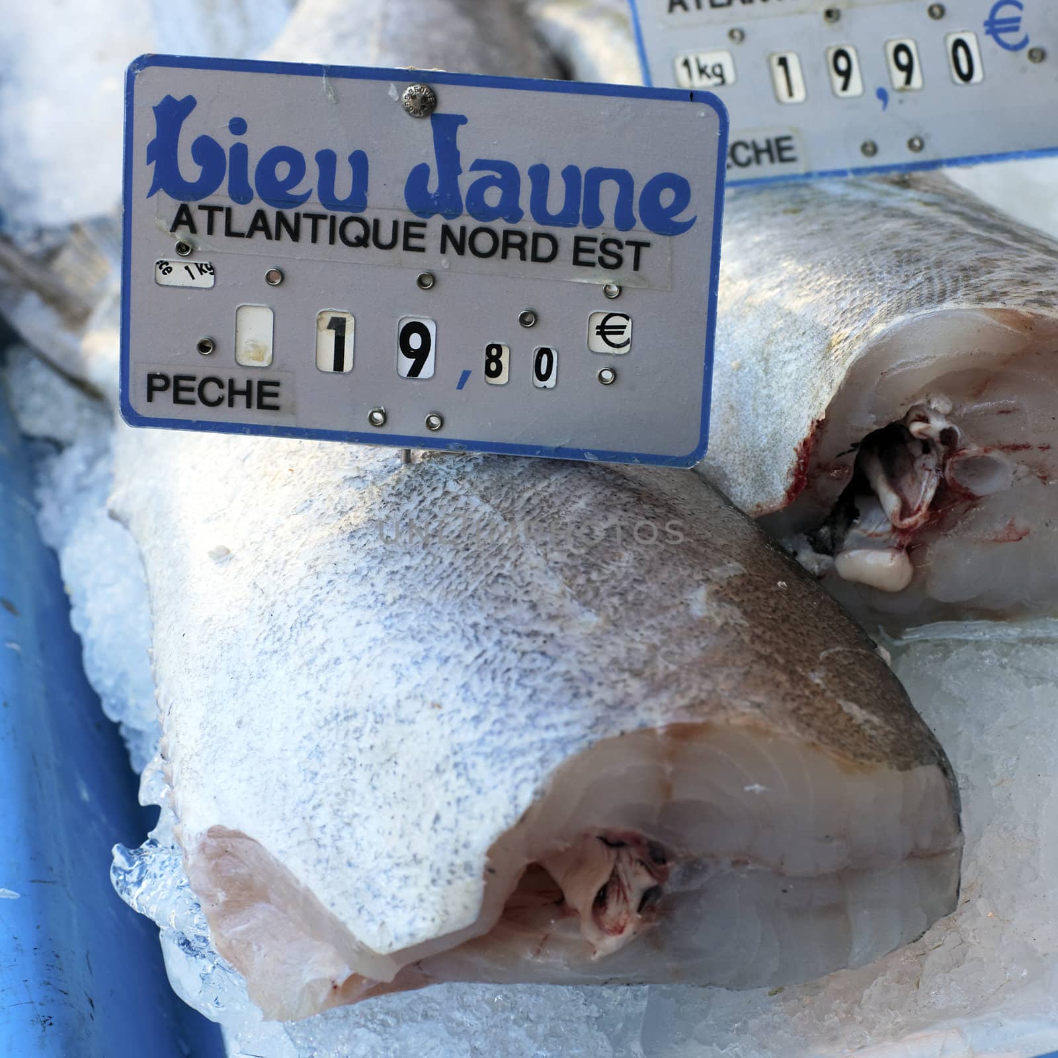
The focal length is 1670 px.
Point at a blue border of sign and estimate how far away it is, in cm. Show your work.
Position in the image: (442, 81)
Opposite edges: (124, 220), (717, 292)
Apparent span = √((717 - 124)² + (292 - 220)²) = 597 px
Real span ≈ 14.9 cm
Distance = focal length × real span / apparent span = 1670 × 14.9 / 597 = 41.7 cm
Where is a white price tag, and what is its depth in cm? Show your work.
Position in the image: (422, 259)
Opposite edges: (126, 238), (713, 275)
Apparent span = √((713 - 126)² + (275 - 238)²) = 588 px
Real span ≈ 15.0 cm
Distance = focal length × real span / apparent span = 1670 × 15.0 / 588 = 42.6 cm
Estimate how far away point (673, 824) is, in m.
0.38
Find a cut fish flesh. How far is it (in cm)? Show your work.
Position in the image: (521, 728)
Opposite edges: (159, 627), (959, 849)
Apparent span = √((959 - 159)² + (849 - 627)²) = 830 px
Real span ≈ 19.7 cm
Distance = focal length × real span / apparent span = 1670 × 19.7 / 830 = 39.6 cm
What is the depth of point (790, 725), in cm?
37.5
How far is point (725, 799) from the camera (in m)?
0.38
